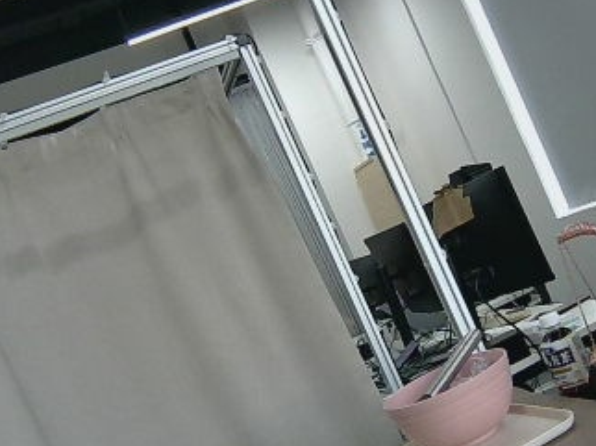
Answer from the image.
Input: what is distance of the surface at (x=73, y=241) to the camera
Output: It's roughly 191 centimeters from the lens.
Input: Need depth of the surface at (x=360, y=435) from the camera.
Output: It's roughly 190 centimeters from the lens.
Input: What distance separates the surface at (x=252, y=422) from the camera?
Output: Its depth is about 187 centimeters.
